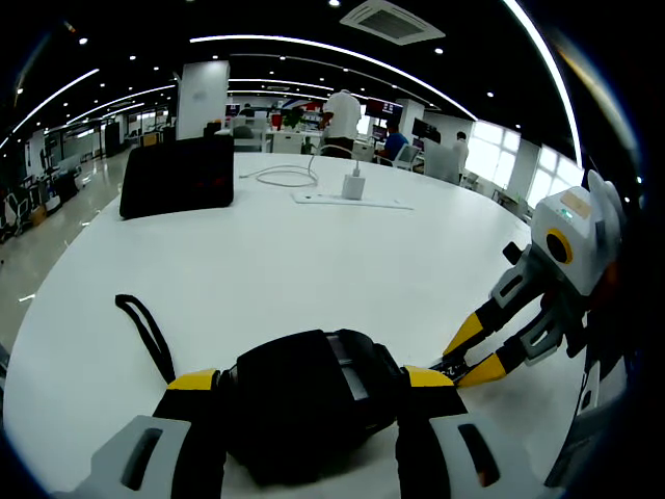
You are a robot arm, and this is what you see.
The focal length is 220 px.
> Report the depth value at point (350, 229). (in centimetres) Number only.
34.8
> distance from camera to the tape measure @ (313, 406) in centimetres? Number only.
6.5
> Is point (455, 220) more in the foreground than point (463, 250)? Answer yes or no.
No
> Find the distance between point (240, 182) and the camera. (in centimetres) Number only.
46.8
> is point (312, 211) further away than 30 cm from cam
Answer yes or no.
Yes
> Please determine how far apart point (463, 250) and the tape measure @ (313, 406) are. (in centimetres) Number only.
42.6
